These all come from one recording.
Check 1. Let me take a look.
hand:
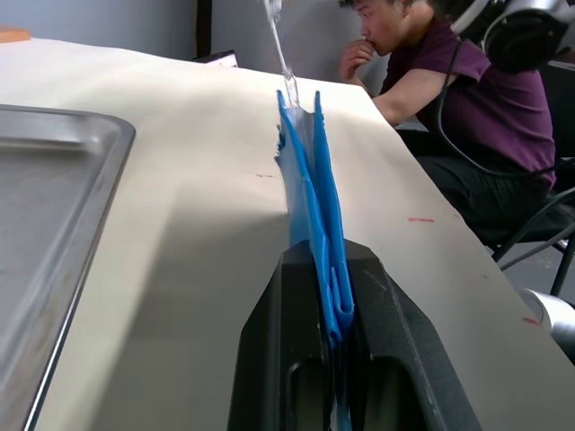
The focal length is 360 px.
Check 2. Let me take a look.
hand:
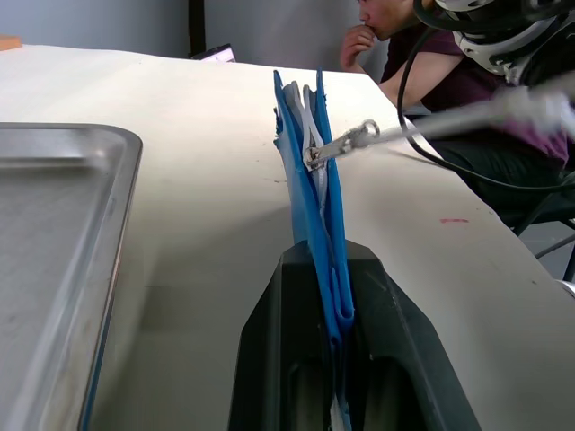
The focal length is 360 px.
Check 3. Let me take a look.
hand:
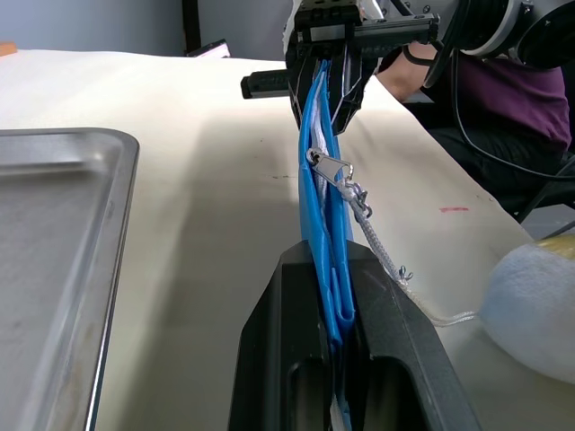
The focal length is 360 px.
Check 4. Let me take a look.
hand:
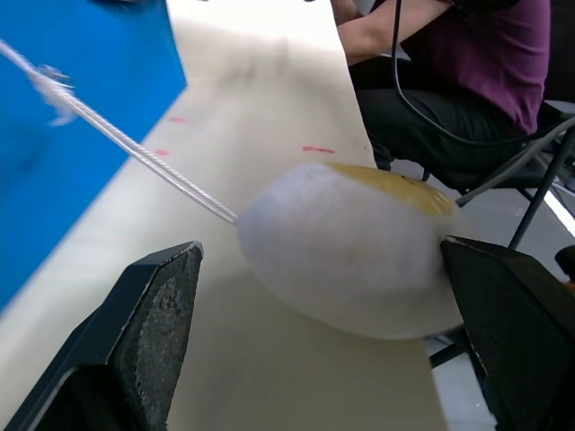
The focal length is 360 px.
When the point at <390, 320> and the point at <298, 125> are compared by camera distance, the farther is the point at <298, 125>.
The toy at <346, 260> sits 86 mm from the camera.
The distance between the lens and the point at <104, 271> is 128 mm.
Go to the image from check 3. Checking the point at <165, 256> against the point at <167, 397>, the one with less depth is the point at <167, 397>.
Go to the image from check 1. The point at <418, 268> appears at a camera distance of 211 mm.
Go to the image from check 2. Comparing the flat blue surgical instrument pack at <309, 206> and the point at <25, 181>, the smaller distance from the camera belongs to the flat blue surgical instrument pack at <309, 206>.
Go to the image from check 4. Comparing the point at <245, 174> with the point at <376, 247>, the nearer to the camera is the point at <376, 247>.
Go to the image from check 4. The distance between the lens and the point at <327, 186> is 93 mm.
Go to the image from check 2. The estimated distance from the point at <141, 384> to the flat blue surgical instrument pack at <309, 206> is 102 mm.
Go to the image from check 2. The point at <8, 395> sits 129 mm from the camera.
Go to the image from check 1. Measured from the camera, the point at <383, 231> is 243 mm away.
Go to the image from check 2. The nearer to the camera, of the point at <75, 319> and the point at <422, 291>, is the point at <75, 319>.
